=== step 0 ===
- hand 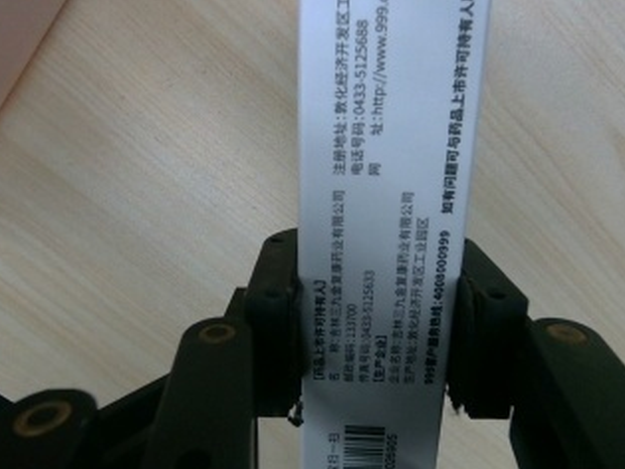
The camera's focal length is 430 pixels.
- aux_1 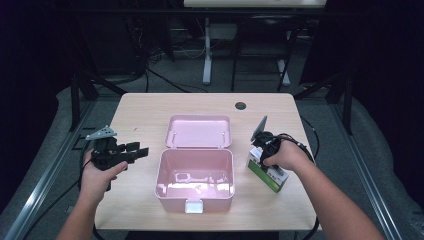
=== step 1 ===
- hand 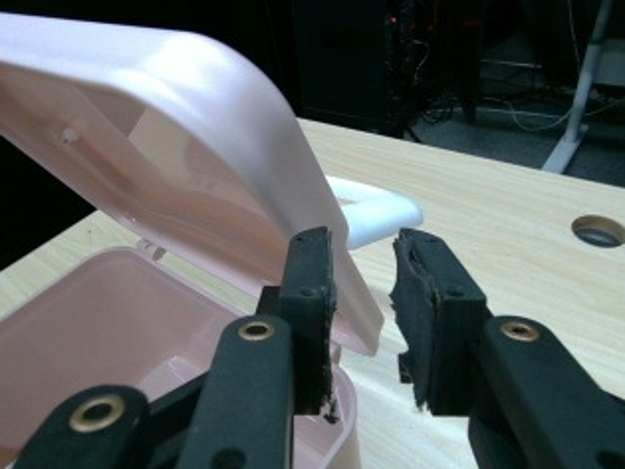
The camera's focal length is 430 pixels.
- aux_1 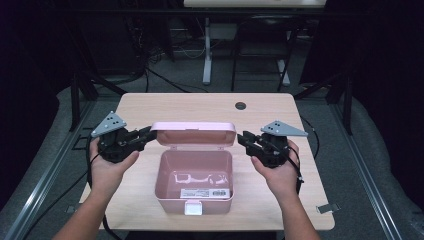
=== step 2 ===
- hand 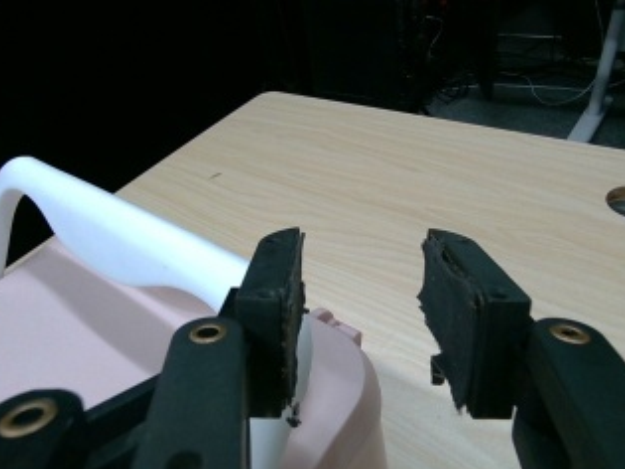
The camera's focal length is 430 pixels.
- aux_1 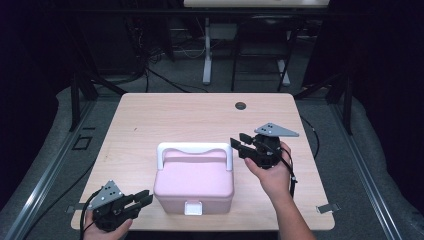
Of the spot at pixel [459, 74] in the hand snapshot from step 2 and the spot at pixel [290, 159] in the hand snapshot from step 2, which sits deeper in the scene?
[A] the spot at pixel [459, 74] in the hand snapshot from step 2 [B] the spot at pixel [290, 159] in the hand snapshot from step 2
A
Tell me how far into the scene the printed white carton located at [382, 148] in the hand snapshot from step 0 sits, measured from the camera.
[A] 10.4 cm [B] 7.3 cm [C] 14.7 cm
B
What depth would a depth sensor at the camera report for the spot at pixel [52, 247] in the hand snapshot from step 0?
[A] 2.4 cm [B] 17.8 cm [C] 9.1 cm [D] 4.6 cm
B
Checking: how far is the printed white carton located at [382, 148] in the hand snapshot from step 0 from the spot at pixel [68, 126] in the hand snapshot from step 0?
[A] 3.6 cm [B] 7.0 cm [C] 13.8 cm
C
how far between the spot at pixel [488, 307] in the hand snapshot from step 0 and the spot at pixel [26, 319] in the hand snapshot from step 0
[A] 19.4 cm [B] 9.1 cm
A
